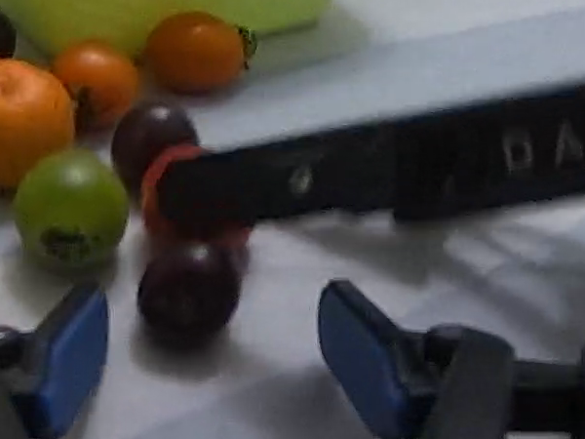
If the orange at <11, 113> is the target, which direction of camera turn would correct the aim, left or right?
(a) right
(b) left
(b) left

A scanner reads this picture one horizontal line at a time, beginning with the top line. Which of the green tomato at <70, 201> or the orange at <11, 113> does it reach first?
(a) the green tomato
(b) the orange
(b) the orange

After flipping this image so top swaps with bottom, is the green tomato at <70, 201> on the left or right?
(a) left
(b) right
(a) left

